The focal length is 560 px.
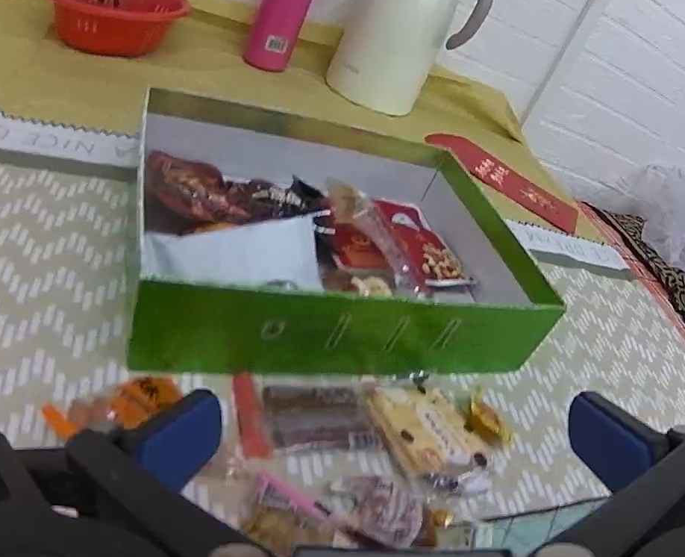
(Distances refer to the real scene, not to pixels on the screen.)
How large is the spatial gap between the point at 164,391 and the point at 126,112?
33.7 cm

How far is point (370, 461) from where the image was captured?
295 millimetres

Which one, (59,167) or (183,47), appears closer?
(59,167)

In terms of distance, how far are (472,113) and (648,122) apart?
0.423 m

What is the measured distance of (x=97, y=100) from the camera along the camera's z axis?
47.6cm

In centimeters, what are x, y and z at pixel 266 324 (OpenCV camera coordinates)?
(-3.9, 2.3, 28.3)

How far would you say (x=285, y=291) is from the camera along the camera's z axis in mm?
269

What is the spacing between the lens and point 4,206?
1.078 feet

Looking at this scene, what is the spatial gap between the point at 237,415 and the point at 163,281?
86 mm

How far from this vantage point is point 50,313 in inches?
11.22

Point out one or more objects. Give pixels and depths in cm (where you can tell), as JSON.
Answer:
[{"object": "red nut pack", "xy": [424, 251], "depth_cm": 44.0}, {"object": "green box", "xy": [342, 337], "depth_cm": 30.6}, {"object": "red envelope", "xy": [499, 180]}, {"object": "brown bar", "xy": [313, 415], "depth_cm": 29.3}, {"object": "red bowl", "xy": [115, 12], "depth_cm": 50.0}, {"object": "white thermos jug", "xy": [413, 23], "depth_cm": 65.0}]

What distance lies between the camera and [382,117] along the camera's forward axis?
0.715m

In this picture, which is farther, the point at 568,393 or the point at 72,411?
the point at 568,393

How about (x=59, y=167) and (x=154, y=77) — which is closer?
(x=59, y=167)

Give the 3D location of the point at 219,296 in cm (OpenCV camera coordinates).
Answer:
(-5.8, 0.9, 26.0)

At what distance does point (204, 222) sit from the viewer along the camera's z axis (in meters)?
0.351

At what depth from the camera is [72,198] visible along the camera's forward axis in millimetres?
362

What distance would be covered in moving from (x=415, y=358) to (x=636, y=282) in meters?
0.415
